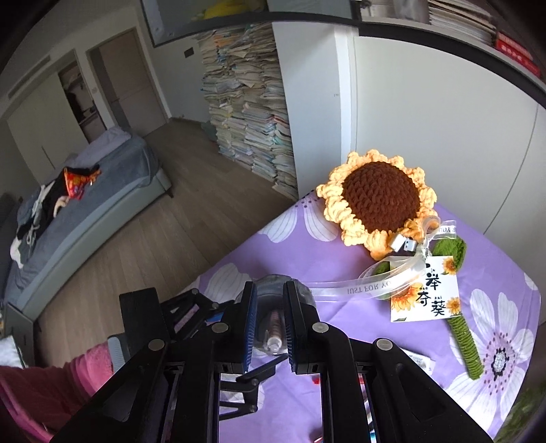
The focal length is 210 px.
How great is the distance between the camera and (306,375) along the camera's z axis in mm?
207

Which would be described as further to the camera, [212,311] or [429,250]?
[429,250]

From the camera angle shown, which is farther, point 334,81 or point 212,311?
point 334,81

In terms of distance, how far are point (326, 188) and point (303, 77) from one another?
1.481 feet

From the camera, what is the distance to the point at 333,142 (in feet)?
2.037

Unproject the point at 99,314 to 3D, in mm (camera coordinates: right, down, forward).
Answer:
(-1020, 482, 866)

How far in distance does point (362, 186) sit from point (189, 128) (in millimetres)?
2689

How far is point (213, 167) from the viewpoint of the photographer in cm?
154.0

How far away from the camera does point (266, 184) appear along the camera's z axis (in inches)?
50.03

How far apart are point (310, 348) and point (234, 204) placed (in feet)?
3.860

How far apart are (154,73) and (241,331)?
12.927 ft

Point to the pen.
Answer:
(274, 330)

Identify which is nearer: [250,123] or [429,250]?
[429,250]

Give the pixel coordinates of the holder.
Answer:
(305, 292)

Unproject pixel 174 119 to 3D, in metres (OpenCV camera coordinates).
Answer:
(-1.622, -1.905, 2.895)

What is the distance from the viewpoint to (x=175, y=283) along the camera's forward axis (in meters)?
0.939

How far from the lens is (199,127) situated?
226.4cm

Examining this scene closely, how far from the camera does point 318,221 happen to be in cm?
35.5

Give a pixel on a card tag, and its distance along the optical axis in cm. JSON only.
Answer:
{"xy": [426, 292], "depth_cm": 21.0}

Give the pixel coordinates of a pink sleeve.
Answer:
(51, 391)

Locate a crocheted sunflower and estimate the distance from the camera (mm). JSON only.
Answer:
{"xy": [381, 201], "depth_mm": 268}

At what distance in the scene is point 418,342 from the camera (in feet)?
0.645
